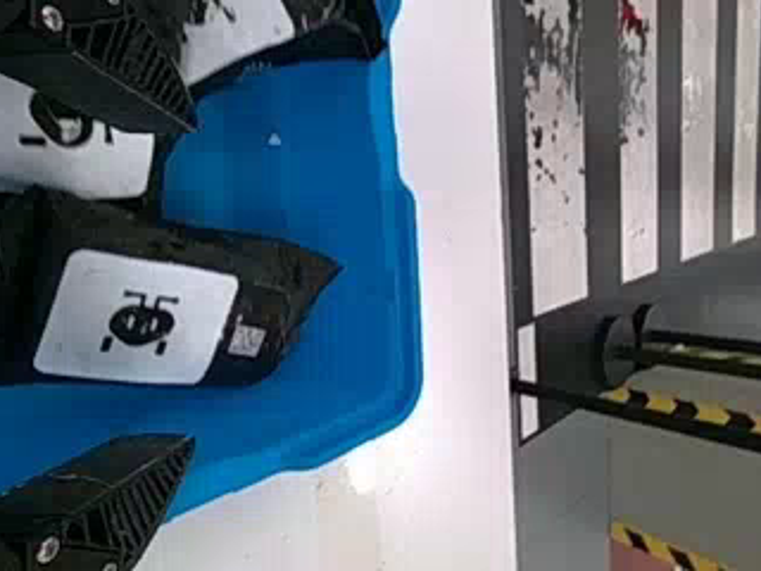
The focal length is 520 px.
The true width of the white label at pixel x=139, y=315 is 2.5 inches.
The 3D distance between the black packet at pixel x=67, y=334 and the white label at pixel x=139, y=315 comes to 1.0 inches.
